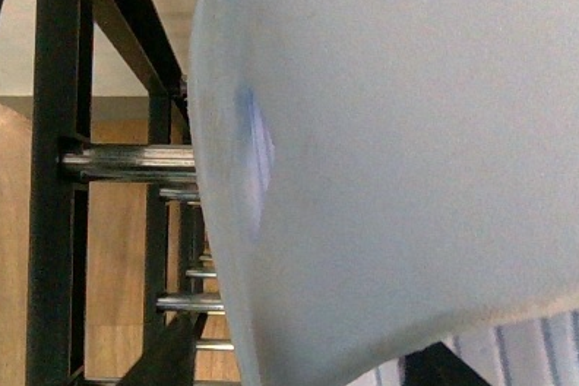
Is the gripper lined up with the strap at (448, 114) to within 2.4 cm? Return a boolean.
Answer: false
